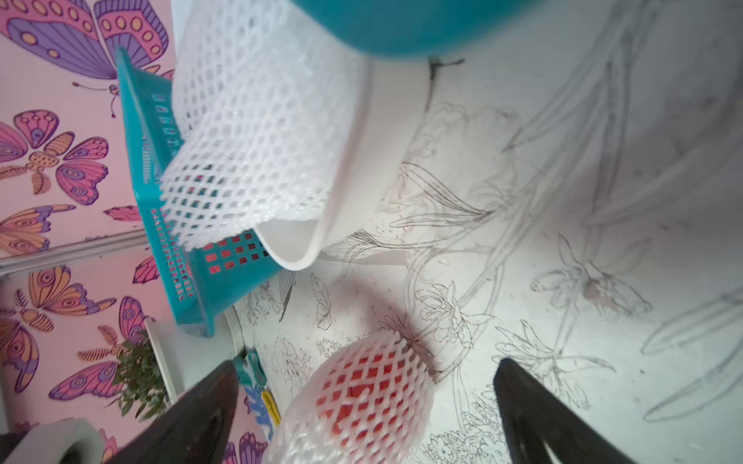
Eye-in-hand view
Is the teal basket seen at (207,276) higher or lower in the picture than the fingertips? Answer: higher
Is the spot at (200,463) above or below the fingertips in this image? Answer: below
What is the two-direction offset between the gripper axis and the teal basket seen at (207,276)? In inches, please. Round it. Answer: 5 in left / 2 in down
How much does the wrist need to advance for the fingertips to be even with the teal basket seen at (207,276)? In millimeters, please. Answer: 120 mm
